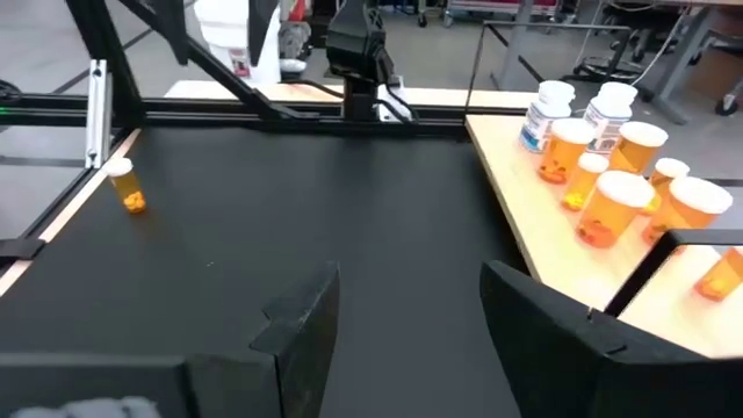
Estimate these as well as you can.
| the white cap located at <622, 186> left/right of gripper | right |
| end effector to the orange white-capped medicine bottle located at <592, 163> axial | 0.28 m |
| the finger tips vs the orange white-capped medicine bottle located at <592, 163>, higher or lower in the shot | lower |
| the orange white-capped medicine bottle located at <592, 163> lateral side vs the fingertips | right |
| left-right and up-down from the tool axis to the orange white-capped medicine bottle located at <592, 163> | right: 0.21 m / down: 0.03 m |
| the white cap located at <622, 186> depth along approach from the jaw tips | 0.24 m |
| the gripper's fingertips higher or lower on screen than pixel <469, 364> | higher |
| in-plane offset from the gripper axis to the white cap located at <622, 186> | right: 0.22 m / down: 0.04 m |
